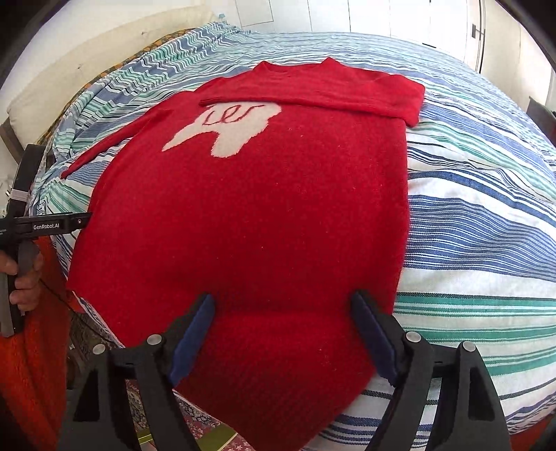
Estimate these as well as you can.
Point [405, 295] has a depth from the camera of 0.097 m.
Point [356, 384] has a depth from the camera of 0.076 m.
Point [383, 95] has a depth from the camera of 0.194 m.
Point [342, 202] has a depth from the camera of 0.118 m.
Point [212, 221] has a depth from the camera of 0.124 m.
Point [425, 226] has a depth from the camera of 0.108 m.
